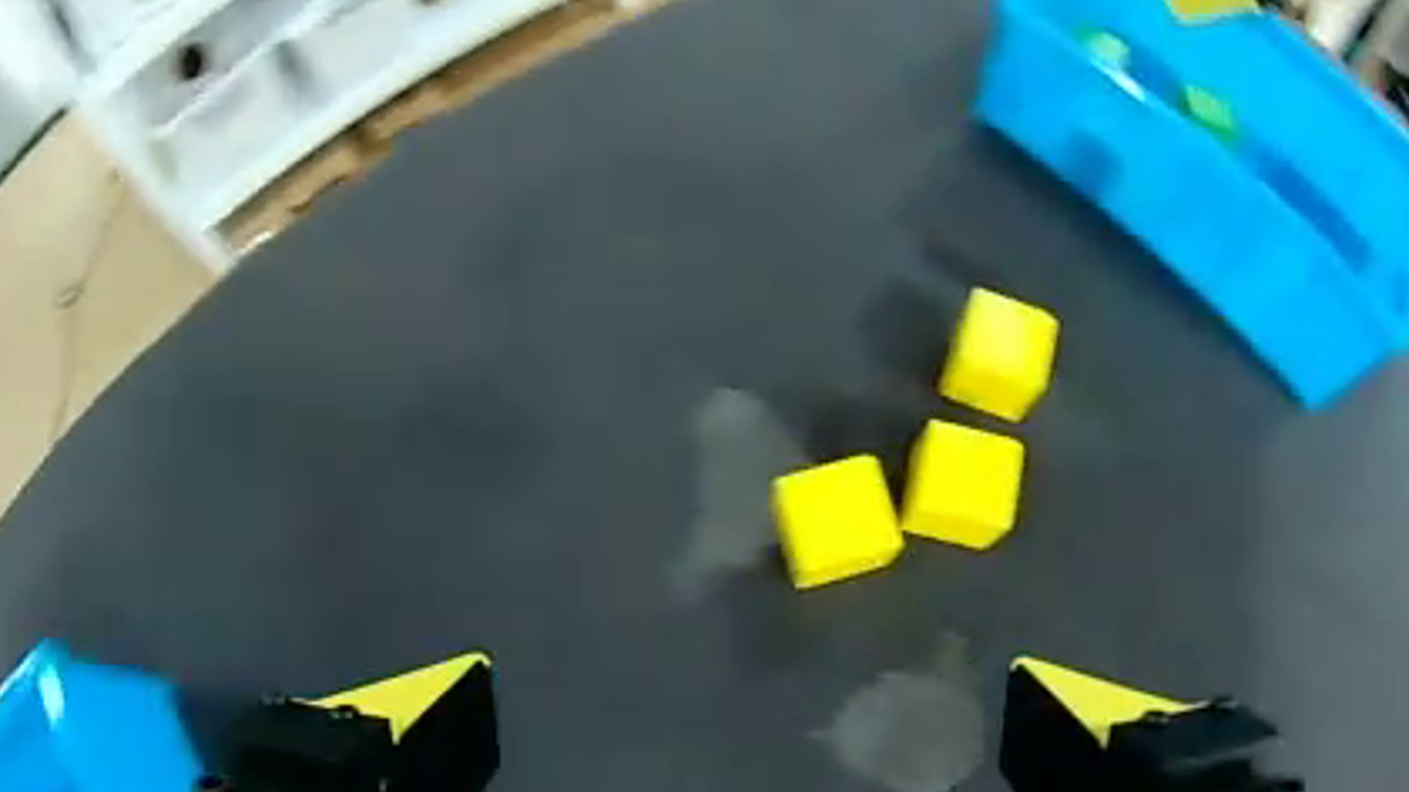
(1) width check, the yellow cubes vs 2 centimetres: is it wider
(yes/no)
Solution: Yes.
